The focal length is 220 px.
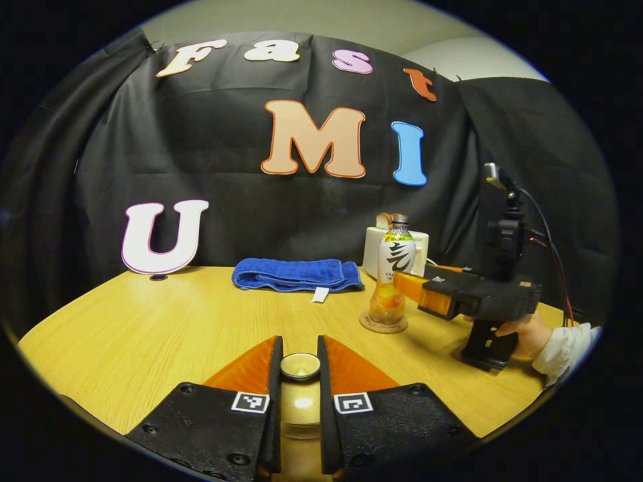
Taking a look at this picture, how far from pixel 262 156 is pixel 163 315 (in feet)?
2.091

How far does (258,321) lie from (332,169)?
2.020 ft

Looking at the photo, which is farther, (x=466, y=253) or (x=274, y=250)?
(x=466, y=253)

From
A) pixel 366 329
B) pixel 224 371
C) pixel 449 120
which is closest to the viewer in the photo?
pixel 224 371

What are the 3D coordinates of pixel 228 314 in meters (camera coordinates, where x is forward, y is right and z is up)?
(0.354, -0.173, -0.157)

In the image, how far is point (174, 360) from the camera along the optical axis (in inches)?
7.28

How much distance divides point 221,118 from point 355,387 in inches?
34.97

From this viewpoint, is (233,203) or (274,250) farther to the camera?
(274,250)

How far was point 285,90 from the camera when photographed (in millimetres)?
627

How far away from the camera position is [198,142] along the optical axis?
2.048 feet

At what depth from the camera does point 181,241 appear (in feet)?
1.975

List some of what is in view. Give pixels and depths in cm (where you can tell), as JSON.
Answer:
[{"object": "desk", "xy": [155, 320], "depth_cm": 26.4}, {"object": "teacup lid", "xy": [299, 366]}]

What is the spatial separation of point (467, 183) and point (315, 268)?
0.913 meters

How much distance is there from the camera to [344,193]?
0.771m

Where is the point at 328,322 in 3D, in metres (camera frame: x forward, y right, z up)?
(0.368, 0.015, -0.169)

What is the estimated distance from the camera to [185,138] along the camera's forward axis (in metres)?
0.606

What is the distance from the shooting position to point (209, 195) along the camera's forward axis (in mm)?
689

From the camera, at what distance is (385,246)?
34.5cm
